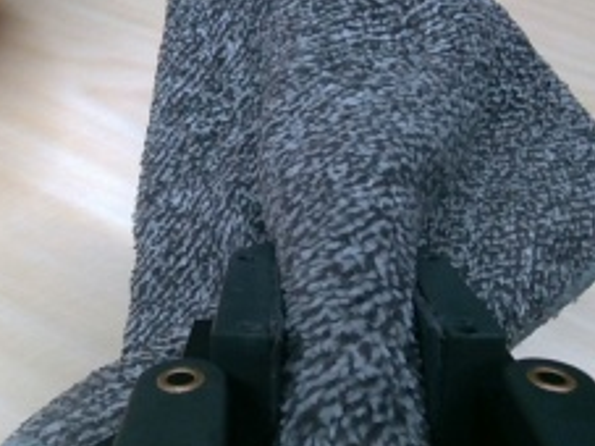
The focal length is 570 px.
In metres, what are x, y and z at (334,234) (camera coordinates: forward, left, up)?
(0.091, -0.006, -0.002)

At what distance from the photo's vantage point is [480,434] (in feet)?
0.252

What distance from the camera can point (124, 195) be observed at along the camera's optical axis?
0.224 meters

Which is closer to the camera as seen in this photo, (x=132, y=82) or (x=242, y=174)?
(x=242, y=174)

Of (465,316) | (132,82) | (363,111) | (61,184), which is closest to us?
(465,316)

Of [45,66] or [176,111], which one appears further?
[45,66]

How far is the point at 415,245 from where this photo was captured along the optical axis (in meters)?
0.096

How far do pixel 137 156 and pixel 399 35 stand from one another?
13.7 centimetres

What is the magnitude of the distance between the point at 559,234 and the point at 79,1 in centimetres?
25.5

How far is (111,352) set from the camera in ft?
0.619

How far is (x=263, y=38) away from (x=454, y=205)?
0.061m

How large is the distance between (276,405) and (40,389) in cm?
13.3

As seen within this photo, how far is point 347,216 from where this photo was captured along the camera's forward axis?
0.304ft

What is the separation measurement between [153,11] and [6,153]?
4.15 inches

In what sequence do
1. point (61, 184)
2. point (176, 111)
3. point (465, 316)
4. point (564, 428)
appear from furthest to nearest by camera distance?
point (61, 184) → point (176, 111) → point (465, 316) → point (564, 428)

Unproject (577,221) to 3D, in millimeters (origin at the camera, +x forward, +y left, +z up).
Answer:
(135, -66, 0)

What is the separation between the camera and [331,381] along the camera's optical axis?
7.8 cm

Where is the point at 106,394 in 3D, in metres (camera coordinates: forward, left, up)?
(0.091, 0.031, -0.028)

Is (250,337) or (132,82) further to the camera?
(132,82)

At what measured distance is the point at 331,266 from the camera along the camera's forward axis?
0.088 meters

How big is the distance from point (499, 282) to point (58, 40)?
0.236 m

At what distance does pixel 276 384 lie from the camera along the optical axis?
77mm

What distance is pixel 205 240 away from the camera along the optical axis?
0.122 metres
